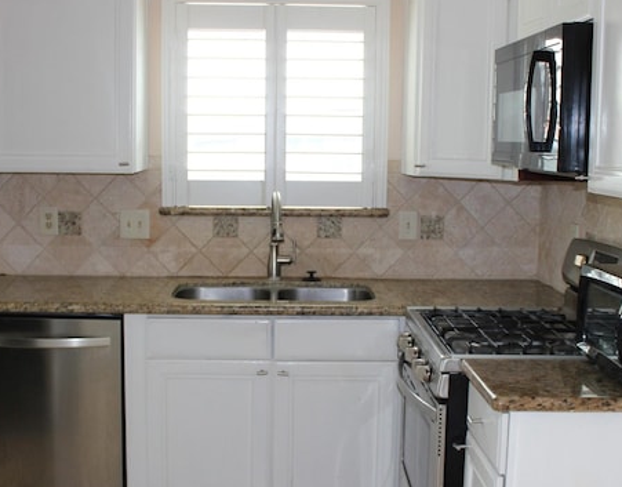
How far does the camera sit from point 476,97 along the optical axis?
11.4 feet

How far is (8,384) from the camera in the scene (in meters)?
3.42

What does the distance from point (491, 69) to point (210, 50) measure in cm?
115

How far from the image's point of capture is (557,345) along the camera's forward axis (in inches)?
108

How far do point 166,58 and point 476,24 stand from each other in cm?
124

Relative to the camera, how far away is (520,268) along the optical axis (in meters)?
3.99

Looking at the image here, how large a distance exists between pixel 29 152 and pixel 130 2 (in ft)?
2.18

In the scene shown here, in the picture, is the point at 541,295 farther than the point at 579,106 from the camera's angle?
Yes

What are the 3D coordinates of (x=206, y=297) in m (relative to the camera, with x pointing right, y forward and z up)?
(-0.41, 3.84, -0.21)

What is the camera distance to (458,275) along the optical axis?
13.1 feet

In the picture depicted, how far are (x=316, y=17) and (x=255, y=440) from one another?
1.66 metres

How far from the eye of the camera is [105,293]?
357cm

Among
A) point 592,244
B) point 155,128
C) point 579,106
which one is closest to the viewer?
point 579,106

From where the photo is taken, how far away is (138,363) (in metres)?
3.41

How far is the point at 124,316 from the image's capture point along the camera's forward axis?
3.39m

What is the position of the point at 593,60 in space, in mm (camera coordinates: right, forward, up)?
(742, 2549, 482)

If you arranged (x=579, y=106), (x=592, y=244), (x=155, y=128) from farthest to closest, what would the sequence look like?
(x=155, y=128), (x=592, y=244), (x=579, y=106)

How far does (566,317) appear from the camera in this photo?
10.4ft

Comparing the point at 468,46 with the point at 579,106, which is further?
the point at 468,46

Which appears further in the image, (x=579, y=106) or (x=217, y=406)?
(x=217, y=406)

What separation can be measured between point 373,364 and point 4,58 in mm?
1736

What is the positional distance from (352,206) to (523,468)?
185 centimetres

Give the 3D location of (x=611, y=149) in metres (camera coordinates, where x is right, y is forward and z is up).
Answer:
(0.76, 2.44, 0.24)
